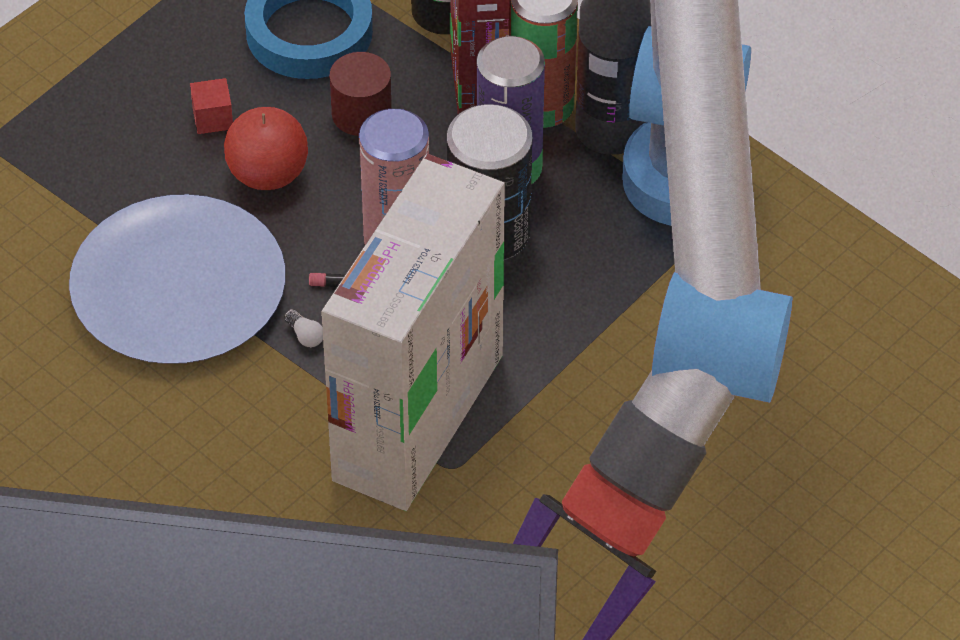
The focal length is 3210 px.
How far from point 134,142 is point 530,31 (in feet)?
1.128

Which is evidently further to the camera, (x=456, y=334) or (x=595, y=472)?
(x=456, y=334)

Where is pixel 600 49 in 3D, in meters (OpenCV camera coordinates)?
(0.095, -0.213, 2.528)

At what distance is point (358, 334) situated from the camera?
225.8 cm

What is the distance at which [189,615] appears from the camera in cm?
191.1

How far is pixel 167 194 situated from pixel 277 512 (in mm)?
327

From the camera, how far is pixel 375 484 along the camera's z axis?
94.36 inches

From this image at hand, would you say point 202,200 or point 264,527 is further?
point 202,200

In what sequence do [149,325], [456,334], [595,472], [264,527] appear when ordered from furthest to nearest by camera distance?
[149,325] > [456,334] > [595,472] > [264,527]

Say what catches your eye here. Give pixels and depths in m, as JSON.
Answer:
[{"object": "bulb", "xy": [305, 328], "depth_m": 2.487}, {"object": "cylinder", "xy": [358, 90], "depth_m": 2.602}]

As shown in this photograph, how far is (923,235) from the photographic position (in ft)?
12.433

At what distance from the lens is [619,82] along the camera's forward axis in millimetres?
2553

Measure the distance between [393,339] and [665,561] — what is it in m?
0.292

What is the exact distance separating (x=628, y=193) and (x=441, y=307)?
13.15 inches

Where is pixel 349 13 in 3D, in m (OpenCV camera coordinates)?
(-0.110, -0.259, 2.714)

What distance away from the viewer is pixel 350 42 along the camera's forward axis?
8.747ft

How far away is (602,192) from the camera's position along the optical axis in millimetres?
2598

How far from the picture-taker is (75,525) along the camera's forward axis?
1.850 m
